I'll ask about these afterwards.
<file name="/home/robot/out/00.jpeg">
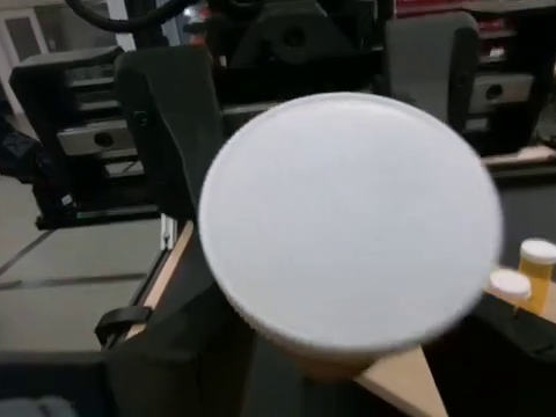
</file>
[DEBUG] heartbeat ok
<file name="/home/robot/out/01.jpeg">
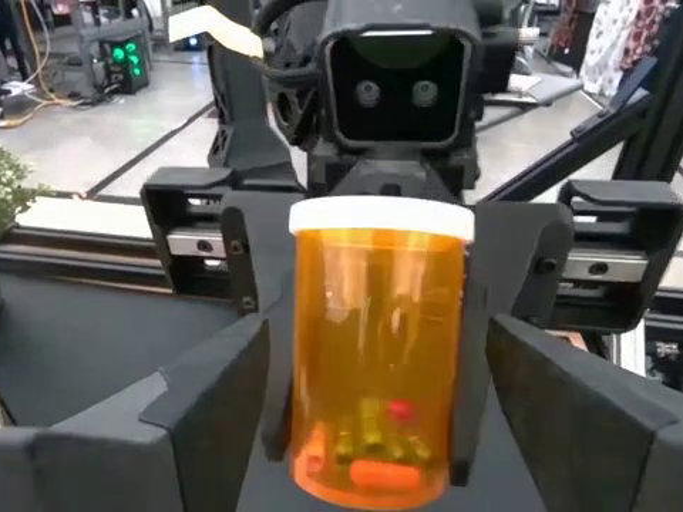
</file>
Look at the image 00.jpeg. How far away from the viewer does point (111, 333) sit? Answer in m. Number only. 0.429
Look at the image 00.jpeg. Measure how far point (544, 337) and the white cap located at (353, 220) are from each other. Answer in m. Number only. 0.038
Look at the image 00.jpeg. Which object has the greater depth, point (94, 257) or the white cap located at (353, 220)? point (94, 257)
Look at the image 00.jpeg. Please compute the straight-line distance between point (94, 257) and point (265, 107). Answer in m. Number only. 2.660
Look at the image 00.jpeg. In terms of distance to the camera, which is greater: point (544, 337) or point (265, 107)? point (265, 107)
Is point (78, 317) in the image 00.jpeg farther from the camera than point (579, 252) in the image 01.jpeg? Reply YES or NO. YES
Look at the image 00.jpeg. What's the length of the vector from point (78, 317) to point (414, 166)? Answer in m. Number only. 2.193
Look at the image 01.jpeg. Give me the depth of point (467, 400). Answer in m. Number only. 0.107
